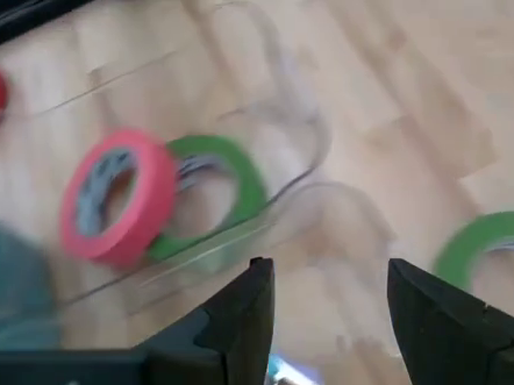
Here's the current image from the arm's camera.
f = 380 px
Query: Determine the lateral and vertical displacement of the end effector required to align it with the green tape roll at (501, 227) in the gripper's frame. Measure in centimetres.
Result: Right 13.6 cm, down 4.7 cm.
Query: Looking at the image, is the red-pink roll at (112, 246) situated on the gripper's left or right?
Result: Left.
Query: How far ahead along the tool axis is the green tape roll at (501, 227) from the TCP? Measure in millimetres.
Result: 156 mm.
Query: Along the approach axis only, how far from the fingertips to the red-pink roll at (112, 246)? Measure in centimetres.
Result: 15.8 cm.
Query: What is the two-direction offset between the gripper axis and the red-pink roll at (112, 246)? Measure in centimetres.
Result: Left 15.1 cm, down 6.3 cm.
